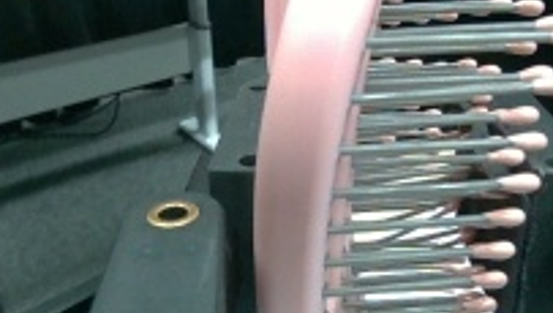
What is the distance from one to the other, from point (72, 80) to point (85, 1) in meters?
0.254

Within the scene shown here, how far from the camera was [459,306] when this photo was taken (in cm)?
8.8

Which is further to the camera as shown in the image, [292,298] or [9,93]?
[9,93]

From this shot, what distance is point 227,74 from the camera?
2.361 meters

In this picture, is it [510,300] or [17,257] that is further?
[17,257]

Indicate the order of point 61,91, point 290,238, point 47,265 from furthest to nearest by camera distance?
point 61,91 → point 47,265 → point 290,238

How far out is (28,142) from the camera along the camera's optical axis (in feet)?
6.511

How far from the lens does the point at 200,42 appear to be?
174.6cm

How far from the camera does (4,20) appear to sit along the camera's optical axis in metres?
1.640

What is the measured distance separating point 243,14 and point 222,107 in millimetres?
440

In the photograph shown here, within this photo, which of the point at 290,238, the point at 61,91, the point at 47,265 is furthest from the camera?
the point at 61,91

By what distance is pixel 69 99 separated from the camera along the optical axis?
66.38 inches

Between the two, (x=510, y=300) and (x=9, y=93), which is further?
(x=9, y=93)

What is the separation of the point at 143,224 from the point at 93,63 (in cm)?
169.5

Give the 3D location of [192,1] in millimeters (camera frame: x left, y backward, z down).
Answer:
(232, -1694, -438)

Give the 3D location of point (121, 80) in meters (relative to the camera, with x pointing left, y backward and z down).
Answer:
(0.437, -1.745, -0.219)

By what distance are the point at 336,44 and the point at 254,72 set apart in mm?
2339

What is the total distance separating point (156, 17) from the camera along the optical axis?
6.245 feet

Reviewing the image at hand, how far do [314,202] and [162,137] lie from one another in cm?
196.6

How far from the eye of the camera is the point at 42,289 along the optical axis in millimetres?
1388

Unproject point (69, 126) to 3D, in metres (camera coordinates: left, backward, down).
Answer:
(0.685, -2.067, -0.101)

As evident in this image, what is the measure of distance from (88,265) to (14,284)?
0.157 metres

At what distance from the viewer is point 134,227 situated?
0.077 m
